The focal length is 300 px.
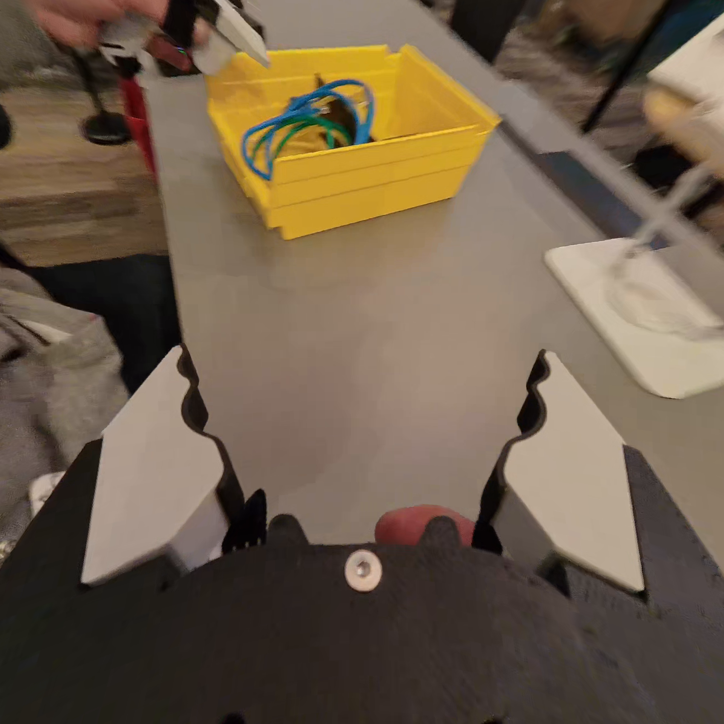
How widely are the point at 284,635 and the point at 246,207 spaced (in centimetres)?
43.6

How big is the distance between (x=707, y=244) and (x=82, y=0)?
0.818 metres

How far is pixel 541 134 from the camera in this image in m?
0.582

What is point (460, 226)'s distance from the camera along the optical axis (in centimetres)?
42.3

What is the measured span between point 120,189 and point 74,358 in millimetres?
1579

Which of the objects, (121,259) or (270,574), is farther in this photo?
(121,259)

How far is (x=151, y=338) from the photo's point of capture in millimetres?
304

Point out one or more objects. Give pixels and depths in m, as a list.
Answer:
- bin (372, 184): 0.352 m

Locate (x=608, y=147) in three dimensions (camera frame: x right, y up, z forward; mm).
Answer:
(1693, 1475, 2090)

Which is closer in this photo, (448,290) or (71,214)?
(448,290)

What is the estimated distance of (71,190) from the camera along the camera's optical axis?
1.297 meters

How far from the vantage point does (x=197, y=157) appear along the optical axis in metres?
0.417

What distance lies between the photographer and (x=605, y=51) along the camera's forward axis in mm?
2704

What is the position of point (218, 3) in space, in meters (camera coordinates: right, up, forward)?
(-0.126, 0.313, 0.265)

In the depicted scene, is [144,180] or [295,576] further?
[144,180]

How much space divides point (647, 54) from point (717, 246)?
2.465 m

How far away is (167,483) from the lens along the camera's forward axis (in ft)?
0.219

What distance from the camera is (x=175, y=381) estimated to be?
0.097m
